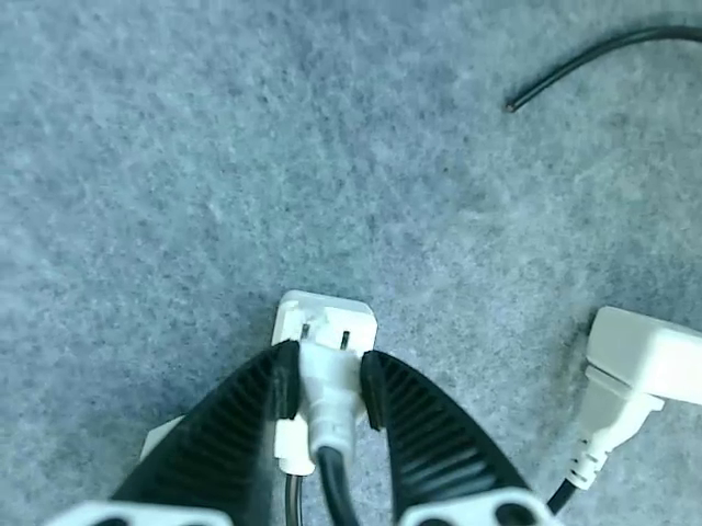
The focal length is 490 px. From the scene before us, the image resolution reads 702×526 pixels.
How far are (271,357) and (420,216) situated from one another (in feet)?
0.220

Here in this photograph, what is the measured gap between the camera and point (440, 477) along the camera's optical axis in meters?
0.084

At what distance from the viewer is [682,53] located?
6.28 inches

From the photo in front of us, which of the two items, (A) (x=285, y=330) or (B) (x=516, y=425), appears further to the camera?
(B) (x=516, y=425)

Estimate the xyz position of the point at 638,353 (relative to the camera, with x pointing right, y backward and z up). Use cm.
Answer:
(8.1, -14.6, -2.7)

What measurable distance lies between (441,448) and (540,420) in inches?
3.92

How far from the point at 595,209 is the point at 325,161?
90mm

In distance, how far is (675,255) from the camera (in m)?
0.171

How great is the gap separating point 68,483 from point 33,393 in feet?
0.104

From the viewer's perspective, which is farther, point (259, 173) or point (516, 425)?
point (516, 425)

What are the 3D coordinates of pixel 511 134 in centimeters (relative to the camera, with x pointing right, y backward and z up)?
(4.6, -15.6, 4.1)

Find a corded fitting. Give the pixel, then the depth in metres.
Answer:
[642,355], 0.146 metres

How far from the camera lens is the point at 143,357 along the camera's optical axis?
0.153 metres

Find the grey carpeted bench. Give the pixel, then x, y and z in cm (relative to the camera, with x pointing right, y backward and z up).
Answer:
(166, 164), at (-5.8, -14.4, 2.9)

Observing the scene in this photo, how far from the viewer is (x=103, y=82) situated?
0.137 meters

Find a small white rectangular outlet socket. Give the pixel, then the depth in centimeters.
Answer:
(326,310), 14.6 centimeters

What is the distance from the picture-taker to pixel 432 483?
0.272 ft

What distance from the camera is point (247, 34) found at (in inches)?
5.52

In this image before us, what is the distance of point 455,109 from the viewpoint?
15.2 centimetres

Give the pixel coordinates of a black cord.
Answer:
(327, 411)
